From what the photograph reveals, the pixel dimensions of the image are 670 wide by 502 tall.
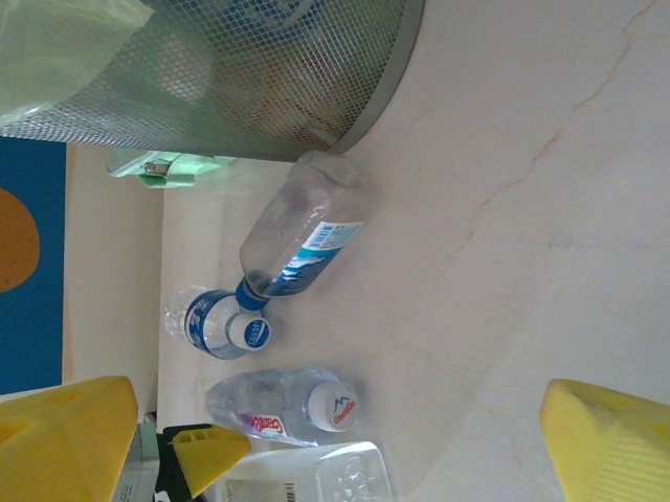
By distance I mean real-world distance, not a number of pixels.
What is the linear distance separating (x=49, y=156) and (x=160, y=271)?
0.781 feet

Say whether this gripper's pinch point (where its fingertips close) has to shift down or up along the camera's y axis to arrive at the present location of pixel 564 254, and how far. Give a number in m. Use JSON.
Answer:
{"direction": "up", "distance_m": 0.032}

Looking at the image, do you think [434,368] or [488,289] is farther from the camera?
[434,368]

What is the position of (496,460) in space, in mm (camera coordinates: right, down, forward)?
(88, 112, 219)

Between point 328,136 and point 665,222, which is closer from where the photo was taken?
point 665,222

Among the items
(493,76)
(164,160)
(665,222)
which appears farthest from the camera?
(164,160)

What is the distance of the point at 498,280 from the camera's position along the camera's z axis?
219 millimetres

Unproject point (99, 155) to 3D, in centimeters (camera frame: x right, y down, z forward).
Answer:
(-36.5, -15.0, 63.9)

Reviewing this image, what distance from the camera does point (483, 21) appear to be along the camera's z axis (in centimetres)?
22.8

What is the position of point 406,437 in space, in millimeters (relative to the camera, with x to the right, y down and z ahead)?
(48, 121, 266)

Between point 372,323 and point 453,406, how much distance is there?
0.08 m

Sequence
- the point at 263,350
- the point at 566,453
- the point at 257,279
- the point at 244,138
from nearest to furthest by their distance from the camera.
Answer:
the point at 566,453, the point at 244,138, the point at 257,279, the point at 263,350

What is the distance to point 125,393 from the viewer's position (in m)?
0.09

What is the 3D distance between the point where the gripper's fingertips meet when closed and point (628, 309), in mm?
149

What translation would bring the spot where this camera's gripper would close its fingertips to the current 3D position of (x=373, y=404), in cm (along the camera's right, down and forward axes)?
(2.7, 7.5, 19.6)

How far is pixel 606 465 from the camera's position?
0.240 ft

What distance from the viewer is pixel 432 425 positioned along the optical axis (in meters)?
0.25

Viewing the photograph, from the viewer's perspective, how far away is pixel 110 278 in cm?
66.3

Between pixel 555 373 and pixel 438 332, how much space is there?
0.07m

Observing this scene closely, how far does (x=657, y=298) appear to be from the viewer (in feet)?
0.55

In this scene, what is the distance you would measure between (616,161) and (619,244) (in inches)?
1.43

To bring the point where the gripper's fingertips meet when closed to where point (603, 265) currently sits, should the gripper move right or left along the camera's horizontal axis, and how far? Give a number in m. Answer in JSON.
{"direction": "right", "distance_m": 0.119}

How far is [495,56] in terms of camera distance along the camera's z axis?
0.728ft

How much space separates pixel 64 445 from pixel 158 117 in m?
0.20

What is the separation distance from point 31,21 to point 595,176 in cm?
23.7

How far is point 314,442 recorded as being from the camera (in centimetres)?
28.6

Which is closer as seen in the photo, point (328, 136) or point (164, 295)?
point (328, 136)
